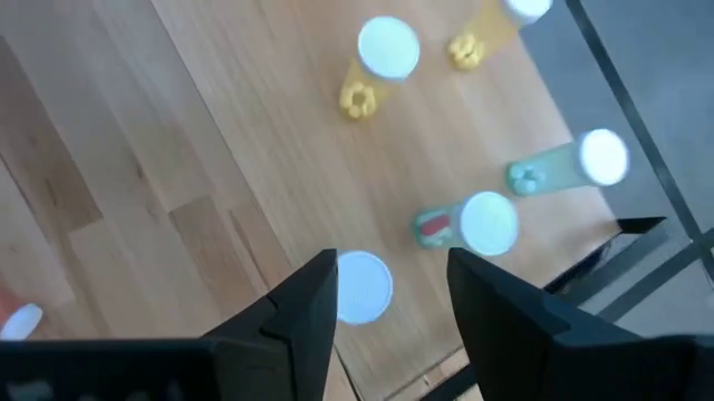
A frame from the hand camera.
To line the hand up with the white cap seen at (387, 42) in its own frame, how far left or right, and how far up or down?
You'd move 0.001 m to the left and 0.064 m up.
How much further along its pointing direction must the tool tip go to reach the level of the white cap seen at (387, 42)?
Roughly 0.065 m ahead of the tips.
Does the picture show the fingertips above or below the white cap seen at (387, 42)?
In the picture, the fingertips are below the white cap seen at (387, 42).
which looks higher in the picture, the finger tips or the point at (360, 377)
The finger tips are higher in the picture.
